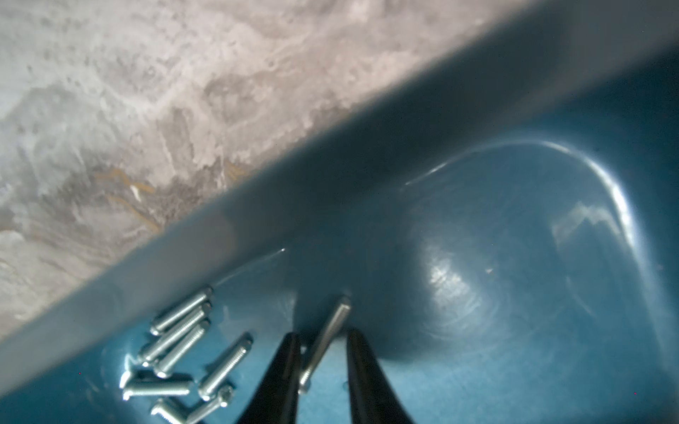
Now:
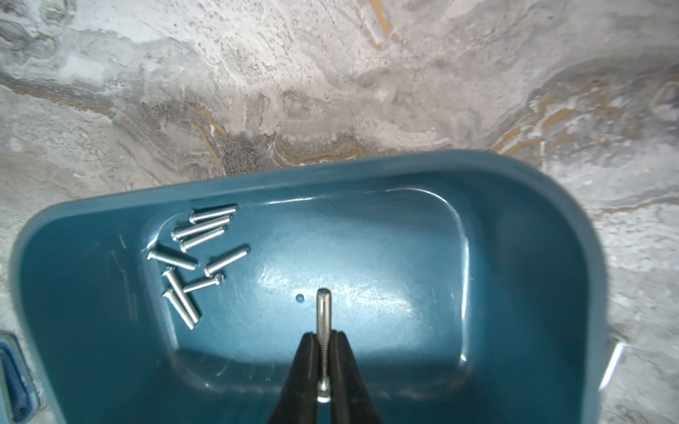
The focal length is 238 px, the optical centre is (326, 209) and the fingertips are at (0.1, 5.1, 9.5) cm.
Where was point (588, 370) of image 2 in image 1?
out of view
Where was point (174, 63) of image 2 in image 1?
[52, 123]
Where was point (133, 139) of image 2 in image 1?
[54, 248]
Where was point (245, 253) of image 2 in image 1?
[246, 349]
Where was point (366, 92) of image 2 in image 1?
[331, 20]
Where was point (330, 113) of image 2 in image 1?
[286, 87]
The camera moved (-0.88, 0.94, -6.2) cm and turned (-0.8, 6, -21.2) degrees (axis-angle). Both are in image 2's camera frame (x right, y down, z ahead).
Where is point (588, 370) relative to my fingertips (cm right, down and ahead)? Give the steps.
In image 1: out of view, so can't triangulate
Depth by eye ≈ 8.2 cm
Right of the camera ≈ 9.1 cm
Down from the camera ≈ 5.2 cm
From the fingertips = (right, down, depth) - fingertips = (9.1, 5.2, 8.2) - (0.1, 5.1, 9.5) = (9.0, 0.1, -1.3) cm
Between the fingers? no
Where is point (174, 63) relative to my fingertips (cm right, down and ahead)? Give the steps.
In image 1: (52, 123)
Lens distortion: small
Without the rotation = (52, 123) rotated by (0.8, -6, 21.2) degrees = (44, -4)
Shift in x = 44 - 174 = -130 px
Pixels from centre = 44 - 326 = -282 px
Depth = (focal length · move right - pixels from centre · move ahead) / shift = (238 · (-0.88) - (-282) · (-6.2)) / (-130) = (-209.44 - 1748.4) / (-130) = -1957.84 / (-130) = 15.1 cm
Right of the camera ≈ -9.6 cm
Down from the camera ≈ -8.7 cm
From the fingertips = (right, down, depth) - fingertips = (-9.6, -8.7, 15.1) - (0.1, 5.1, 9.5) = (-9.7, -13.8, 5.6) cm
Between the fingers? no
